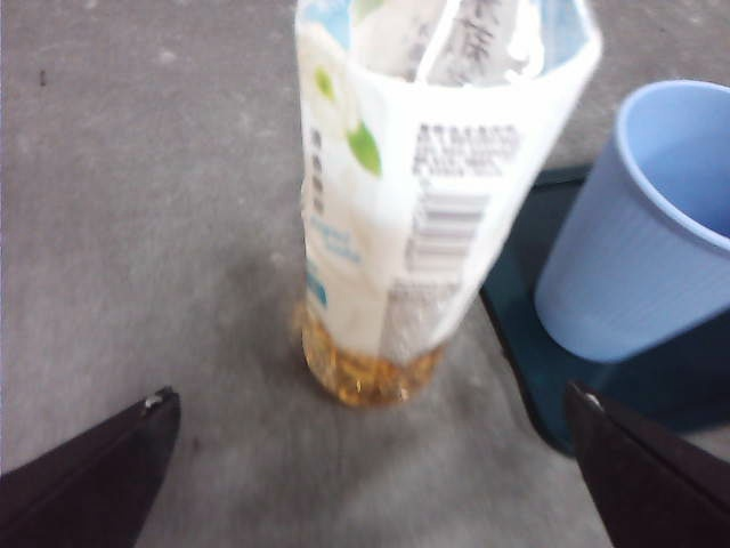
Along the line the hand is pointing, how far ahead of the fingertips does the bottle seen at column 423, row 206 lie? 1.0 cm
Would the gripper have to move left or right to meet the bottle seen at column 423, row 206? Right
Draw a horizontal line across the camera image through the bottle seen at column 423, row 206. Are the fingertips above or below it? Below
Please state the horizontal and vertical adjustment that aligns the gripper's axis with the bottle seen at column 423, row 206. Right 1.0 cm; up 4.5 cm
